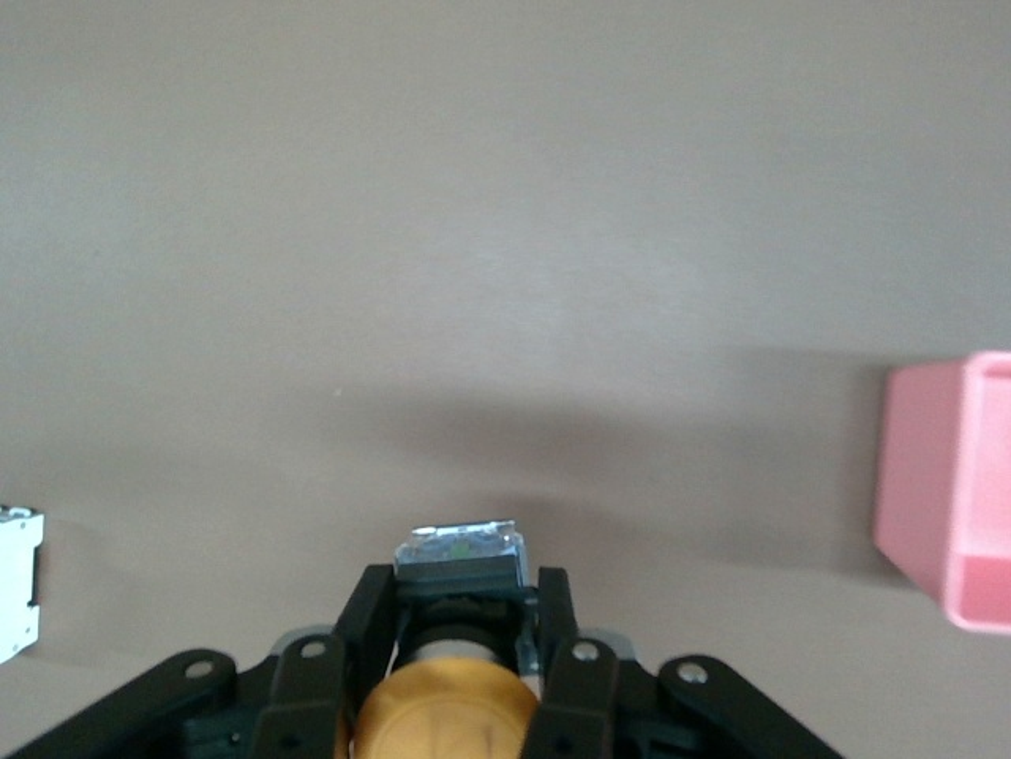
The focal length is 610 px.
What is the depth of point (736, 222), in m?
0.30
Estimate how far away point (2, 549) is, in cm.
31.5
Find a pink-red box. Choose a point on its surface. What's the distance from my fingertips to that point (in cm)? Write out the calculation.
Where the fingertips would meet: at (469, 604), depth ≈ 16.4 cm
Pink-red box: at (954, 489), depth ≈ 23.8 cm
Forward = object depth − fingertip depth = 23.8 − 16.4 = 7.4 cm
Right of the fingertips ≈ 18.6 cm
Down from the fingertips ≈ -1.7 cm
Total distance = √(forward² + right² + down²) = √(7.4² + 18.6² + (-1.7)²) = 20.1 cm
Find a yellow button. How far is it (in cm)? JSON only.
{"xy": [444, 713], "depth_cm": 11.2}
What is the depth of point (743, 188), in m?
0.30
